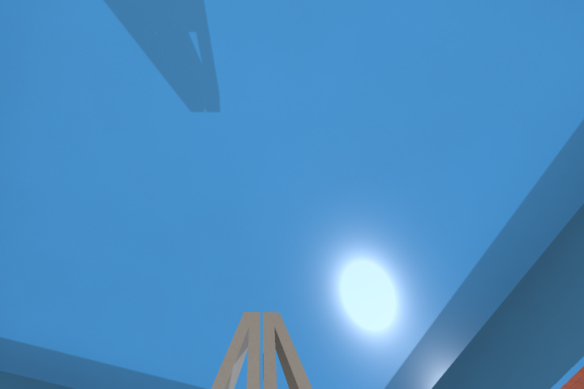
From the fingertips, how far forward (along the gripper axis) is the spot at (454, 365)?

5.0 cm

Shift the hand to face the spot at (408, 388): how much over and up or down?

Right: 7.3 cm; down: 9.2 cm

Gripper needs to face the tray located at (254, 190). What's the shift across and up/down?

Left: 0.3 cm; up: 1.5 cm

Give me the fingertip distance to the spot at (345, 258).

6.4 cm

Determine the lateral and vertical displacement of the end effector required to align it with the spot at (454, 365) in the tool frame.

Right: 9.0 cm; down: 7.3 cm

